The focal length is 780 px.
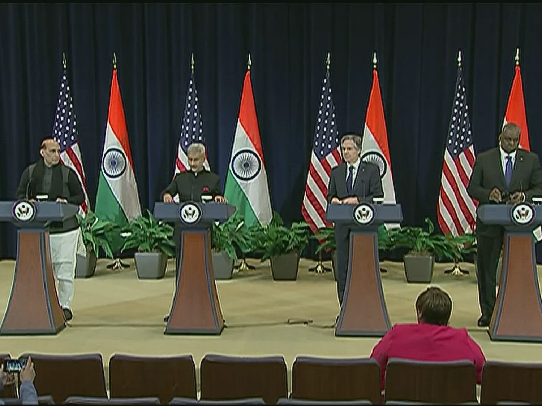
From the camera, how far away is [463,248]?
332 inches

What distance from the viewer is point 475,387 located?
3.28 metres

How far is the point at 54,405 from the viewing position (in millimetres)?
2868

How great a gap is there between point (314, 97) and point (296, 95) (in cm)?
22

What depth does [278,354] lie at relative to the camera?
16.9 feet

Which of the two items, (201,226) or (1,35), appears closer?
(201,226)

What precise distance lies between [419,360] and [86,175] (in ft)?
22.4

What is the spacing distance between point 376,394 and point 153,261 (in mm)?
5248

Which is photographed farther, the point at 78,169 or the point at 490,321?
the point at 78,169

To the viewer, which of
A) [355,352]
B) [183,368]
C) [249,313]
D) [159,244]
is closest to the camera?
[183,368]

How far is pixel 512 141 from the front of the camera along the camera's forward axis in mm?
5404

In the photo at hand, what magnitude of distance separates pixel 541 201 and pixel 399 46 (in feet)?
14.1

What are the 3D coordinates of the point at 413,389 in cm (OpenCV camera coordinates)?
(60, 78, 324)

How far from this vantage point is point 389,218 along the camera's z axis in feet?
17.5

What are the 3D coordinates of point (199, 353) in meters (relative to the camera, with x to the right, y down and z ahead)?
(-0.48, 1.00, 5.15)

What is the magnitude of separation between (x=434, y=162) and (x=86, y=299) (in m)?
4.38

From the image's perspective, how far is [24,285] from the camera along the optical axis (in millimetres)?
5590

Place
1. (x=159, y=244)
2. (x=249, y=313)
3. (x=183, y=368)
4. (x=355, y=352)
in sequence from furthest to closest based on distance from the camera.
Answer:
(x=159, y=244)
(x=249, y=313)
(x=355, y=352)
(x=183, y=368)

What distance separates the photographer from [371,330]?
17.9 feet

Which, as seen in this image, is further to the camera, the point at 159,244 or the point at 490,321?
the point at 159,244

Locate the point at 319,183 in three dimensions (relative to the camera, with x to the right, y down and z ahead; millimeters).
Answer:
(547, -214, 8651)

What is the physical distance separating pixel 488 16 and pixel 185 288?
212 inches

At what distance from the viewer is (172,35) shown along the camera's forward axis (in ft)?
30.8
